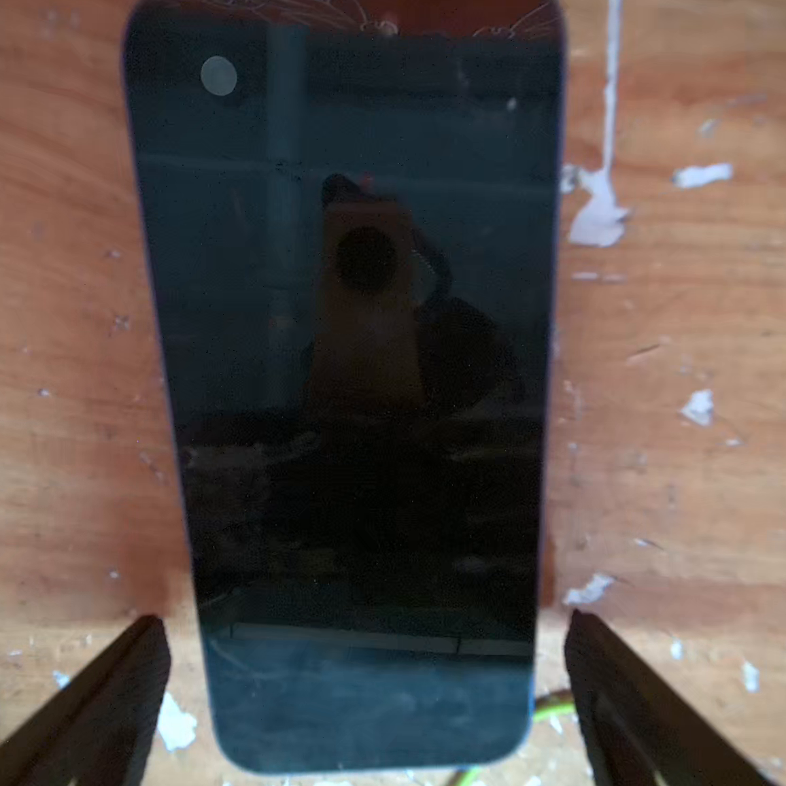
The distance separating the phone at (315, 457) from the fingertips is 3.8cm.
